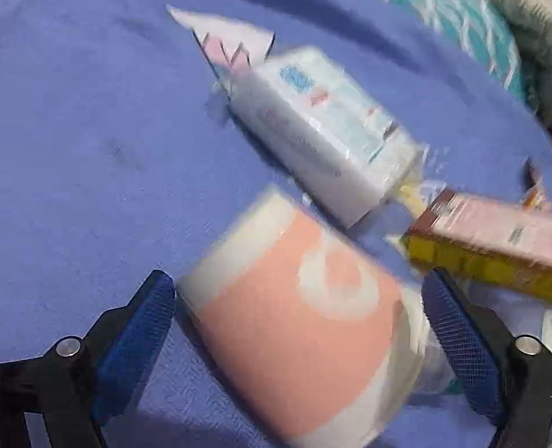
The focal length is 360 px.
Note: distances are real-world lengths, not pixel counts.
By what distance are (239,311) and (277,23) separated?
23.3 cm

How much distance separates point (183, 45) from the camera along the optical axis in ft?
0.634

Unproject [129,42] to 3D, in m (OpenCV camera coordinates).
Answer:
(-0.089, -0.104, 0.176)

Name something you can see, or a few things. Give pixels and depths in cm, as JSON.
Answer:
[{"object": "torn pink wrapper", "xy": [223, 38], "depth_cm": 21.4}, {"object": "white wipes pack", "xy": [321, 130], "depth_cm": 16.3}]

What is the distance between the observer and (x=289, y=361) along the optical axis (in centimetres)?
10.6

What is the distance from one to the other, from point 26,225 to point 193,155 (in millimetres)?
87

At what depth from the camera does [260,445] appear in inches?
4.94

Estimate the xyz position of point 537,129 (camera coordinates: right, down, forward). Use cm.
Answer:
(37.2, -12.5, 39.1)

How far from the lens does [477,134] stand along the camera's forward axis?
31.3cm

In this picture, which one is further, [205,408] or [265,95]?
[265,95]

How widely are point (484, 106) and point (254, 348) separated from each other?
0.386 m

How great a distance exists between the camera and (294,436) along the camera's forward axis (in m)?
0.107

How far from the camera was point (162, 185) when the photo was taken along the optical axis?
0.507 ft

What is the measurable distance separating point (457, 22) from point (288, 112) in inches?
17.80

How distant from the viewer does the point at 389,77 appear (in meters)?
0.285

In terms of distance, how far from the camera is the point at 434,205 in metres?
0.214

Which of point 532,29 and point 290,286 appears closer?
point 290,286
